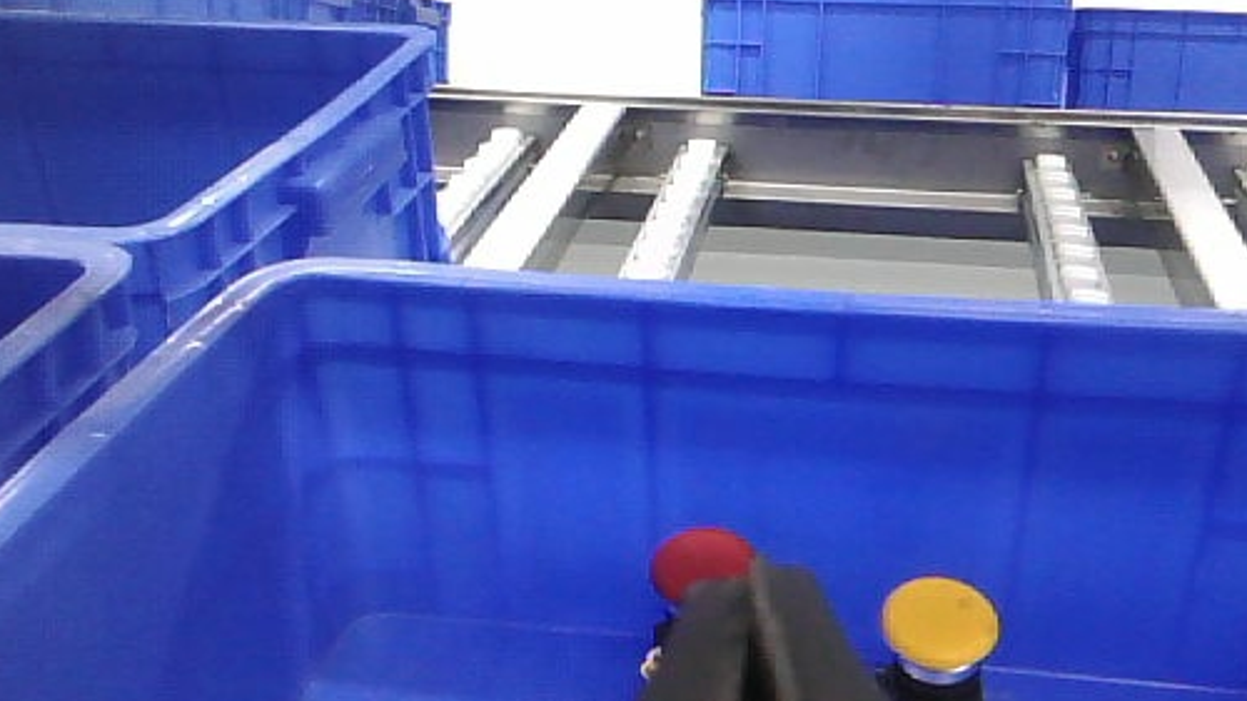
the yellow button at (938, 622) measured width: 0.04 m
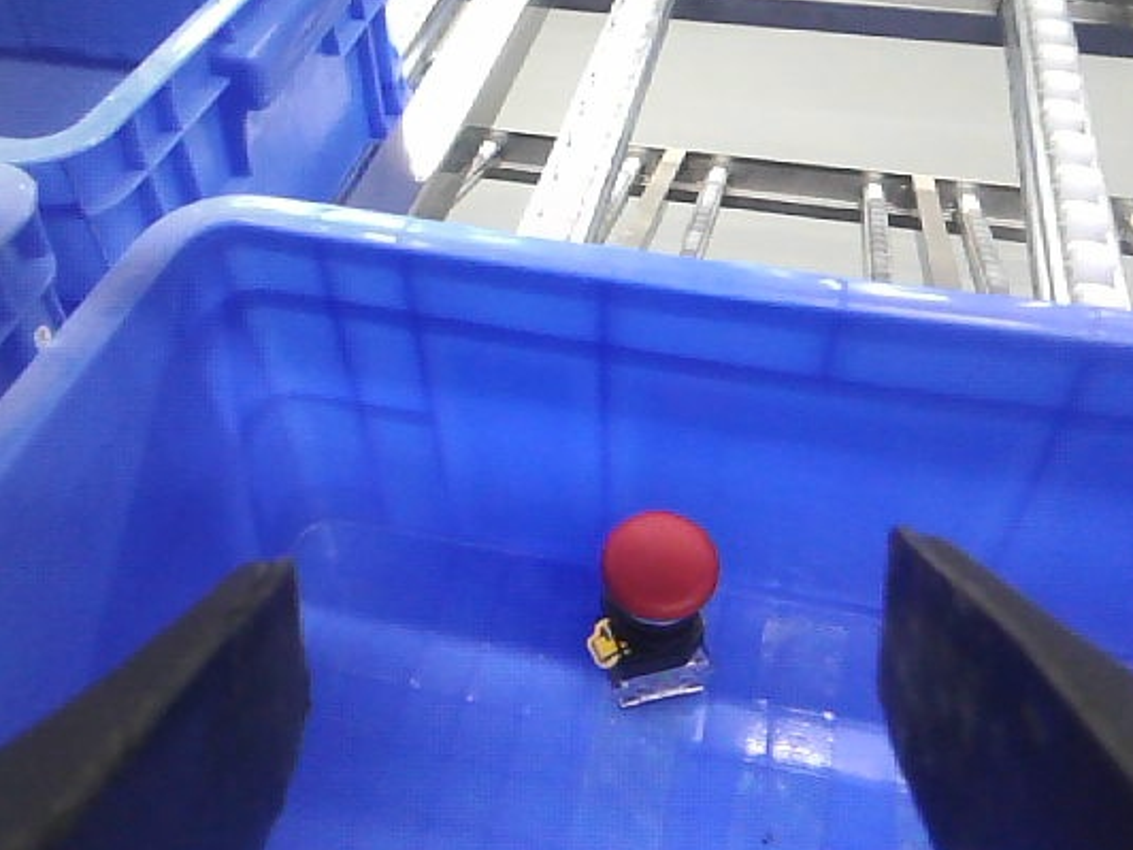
the red button at (659, 563) measured width: 0.04 m
